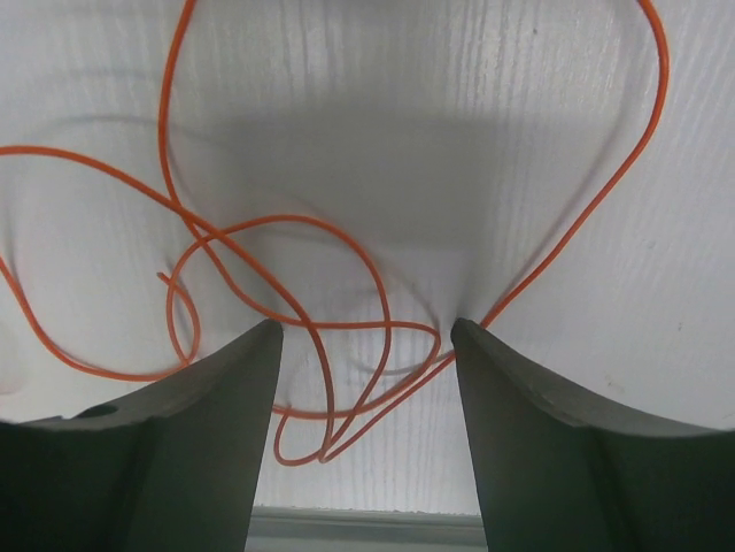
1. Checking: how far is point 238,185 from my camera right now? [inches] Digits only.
5.0
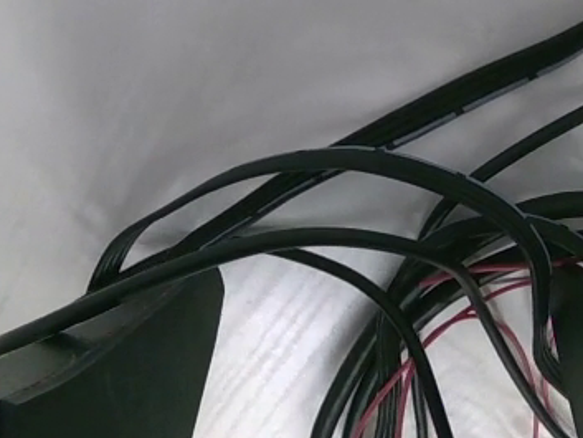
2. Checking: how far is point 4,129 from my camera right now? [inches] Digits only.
6.1
